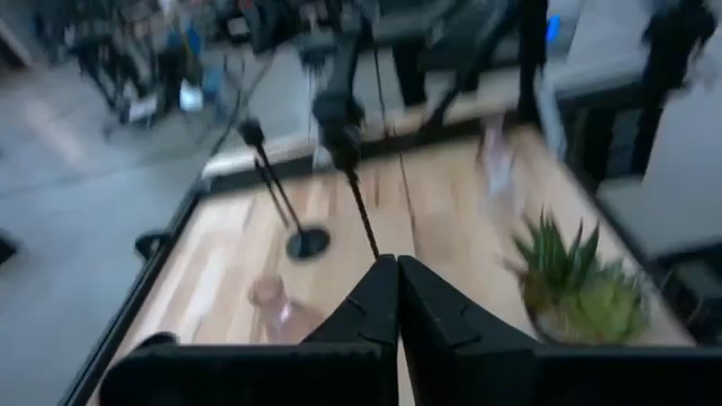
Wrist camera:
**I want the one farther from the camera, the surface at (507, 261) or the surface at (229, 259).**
The surface at (229, 259).

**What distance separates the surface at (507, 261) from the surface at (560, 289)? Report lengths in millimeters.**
160 mm.

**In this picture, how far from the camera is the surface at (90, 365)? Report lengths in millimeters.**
509 mm.

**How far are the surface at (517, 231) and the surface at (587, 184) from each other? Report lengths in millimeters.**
171 mm.

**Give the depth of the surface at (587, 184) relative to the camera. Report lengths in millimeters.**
616 mm.

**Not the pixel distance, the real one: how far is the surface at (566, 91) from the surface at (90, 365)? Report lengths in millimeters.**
896 mm.

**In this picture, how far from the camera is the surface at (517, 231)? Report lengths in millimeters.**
563 mm.

